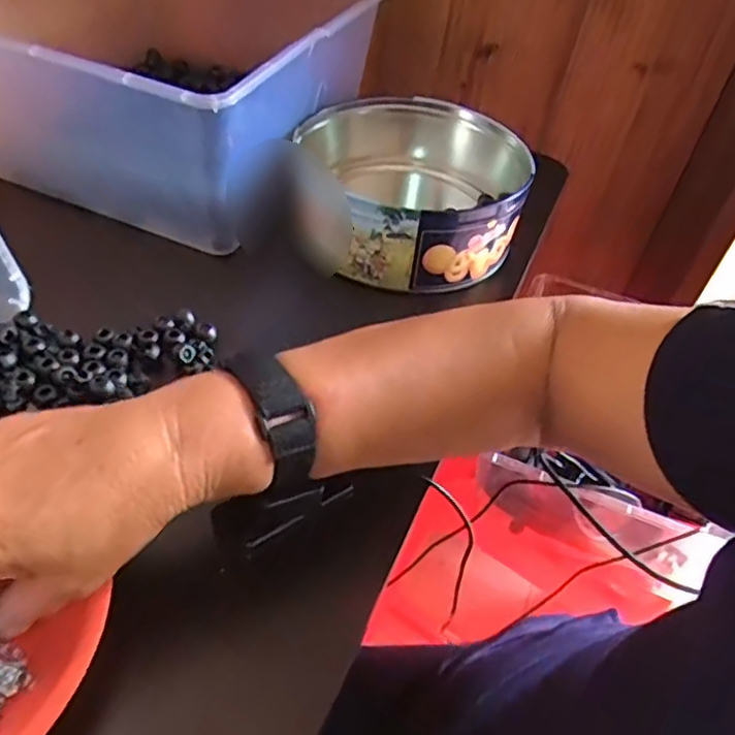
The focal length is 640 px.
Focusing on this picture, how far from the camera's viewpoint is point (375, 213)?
1.521ft

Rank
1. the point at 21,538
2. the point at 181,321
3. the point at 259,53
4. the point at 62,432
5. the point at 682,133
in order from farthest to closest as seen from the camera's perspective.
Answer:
the point at 682,133 > the point at 259,53 > the point at 181,321 > the point at 62,432 > the point at 21,538

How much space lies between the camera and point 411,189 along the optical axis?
0.604 meters

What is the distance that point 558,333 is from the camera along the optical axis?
32.2cm

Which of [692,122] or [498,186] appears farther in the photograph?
[692,122]

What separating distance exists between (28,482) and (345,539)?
189 millimetres

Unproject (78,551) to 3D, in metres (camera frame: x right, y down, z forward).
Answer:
(-0.116, 0.074, 0.255)

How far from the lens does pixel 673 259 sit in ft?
3.377

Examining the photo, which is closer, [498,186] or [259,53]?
[498,186]

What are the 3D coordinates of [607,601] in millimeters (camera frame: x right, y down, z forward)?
(250, 244, 663)

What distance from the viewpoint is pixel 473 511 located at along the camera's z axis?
0.680m

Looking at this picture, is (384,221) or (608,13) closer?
(384,221)

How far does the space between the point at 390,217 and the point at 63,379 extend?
248mm

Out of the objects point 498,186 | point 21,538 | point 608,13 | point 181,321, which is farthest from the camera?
point 608,13

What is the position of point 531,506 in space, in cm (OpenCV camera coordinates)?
(17.2, 14.6, 66.8)

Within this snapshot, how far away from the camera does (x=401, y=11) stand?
26.83 inches

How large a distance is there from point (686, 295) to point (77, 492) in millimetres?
1109

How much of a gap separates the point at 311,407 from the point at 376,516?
0.397 ft

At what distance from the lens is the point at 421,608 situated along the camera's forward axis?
89.1 centimetres

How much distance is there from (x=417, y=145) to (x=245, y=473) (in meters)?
0.432

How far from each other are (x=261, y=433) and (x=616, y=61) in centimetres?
63.1

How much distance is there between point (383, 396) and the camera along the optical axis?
308 millimetres

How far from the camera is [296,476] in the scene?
316 millimetres
